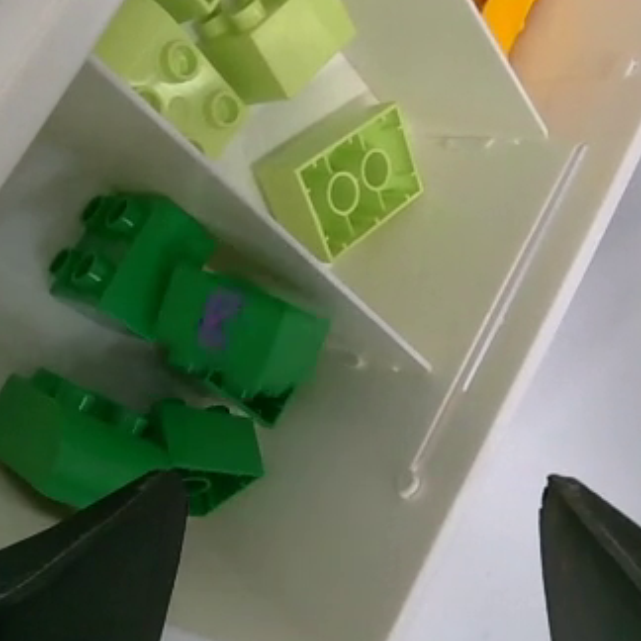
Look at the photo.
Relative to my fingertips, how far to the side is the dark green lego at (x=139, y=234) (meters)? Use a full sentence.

The TCP must translate sideways to align with the dark green lego at (x=139, y=234), by 0.052m left.

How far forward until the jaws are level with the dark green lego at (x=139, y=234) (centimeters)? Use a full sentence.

Along the tool axis, the dark green lego at (x=139, y=234) sits beyond the tool tip by 6.7cm.

